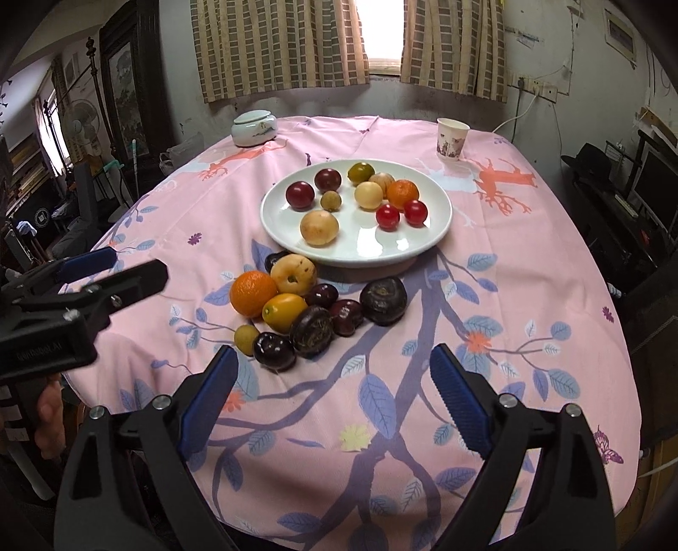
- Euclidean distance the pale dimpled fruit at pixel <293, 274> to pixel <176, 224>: 28.9 cm
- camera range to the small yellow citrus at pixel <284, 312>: 21.4 cm
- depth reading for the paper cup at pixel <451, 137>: 44.1 cm
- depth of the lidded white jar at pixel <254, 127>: 59.3 cm
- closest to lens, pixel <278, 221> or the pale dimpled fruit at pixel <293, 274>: The pale dimpled fruit at pixel <293, 274>
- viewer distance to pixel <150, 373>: 19.6 cm
